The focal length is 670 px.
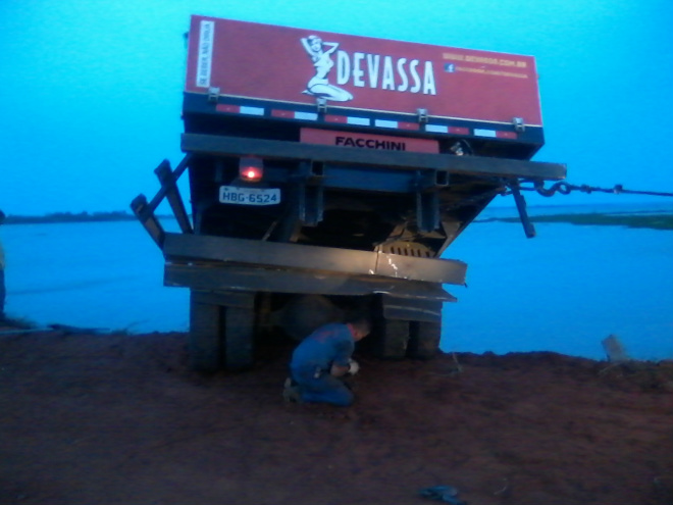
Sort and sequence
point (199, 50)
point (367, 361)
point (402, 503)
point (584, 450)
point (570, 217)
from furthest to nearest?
point (570, 217) > point (367, 361) > point (199, 50) > point (584, 450) > point (402, 503)

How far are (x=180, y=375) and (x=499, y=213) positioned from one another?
14.0 feet

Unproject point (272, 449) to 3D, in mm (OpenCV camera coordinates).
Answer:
(-447, 1380, 4703)

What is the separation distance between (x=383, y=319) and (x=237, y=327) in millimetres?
1567

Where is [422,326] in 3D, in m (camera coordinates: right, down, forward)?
(0.90, 0.78, 7.04)

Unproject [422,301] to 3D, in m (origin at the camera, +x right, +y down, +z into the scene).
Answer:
(0.82, 0.47, 6.41)

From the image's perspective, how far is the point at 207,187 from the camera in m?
6.44

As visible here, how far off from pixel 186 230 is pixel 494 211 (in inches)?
137

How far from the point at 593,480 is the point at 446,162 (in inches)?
98.9

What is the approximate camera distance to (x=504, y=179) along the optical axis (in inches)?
220

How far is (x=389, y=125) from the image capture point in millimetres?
5809

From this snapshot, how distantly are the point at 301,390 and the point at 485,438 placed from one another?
1617 mm

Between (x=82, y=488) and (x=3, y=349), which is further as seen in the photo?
(x=3, y=349)

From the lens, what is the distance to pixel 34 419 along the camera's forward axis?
205 inches

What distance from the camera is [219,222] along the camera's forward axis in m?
7.05

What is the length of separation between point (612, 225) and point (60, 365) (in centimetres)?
1217

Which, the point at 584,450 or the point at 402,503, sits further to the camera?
the point at 584,450

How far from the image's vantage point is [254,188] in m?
5.48

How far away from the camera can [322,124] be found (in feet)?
18.7

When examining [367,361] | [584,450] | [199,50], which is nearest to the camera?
[584,450]

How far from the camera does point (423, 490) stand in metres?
3.99

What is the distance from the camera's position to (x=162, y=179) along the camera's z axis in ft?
19.2

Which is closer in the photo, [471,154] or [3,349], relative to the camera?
[471,154]
